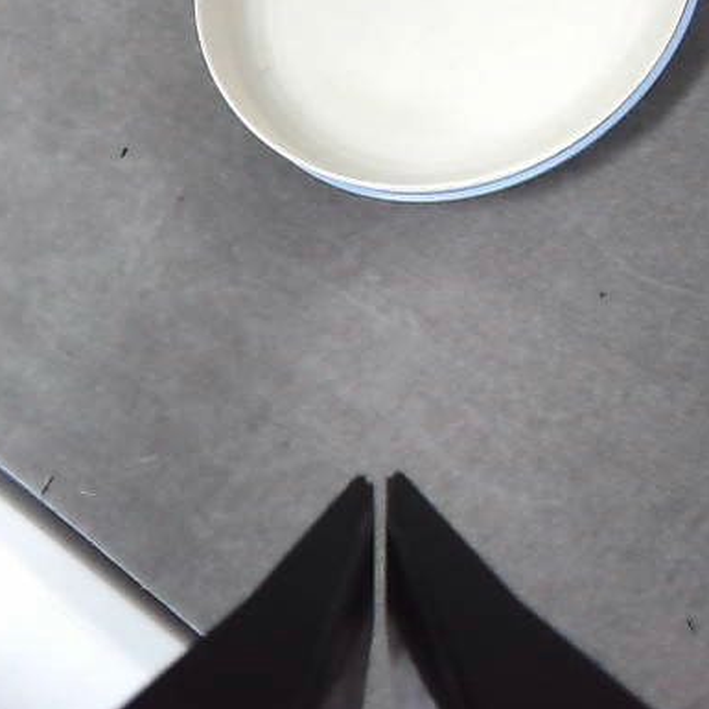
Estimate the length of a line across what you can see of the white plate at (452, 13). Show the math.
True span: about 19.6 cm
Edges: (197, 33), (685, 33)
Span in the image = 685 - 197 = 488 px
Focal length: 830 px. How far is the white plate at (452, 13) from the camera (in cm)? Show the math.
Depth = focal length * true span / span in the image = 830 * 19.6 / 488 = 33.3 cm
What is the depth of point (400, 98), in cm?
35.3
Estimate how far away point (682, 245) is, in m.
0.306
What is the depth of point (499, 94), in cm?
33.8
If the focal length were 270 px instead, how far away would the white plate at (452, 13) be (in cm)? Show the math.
Depth = focal length * true span / span in the image = 270 * 19.6 / 488 = 10.8 cm
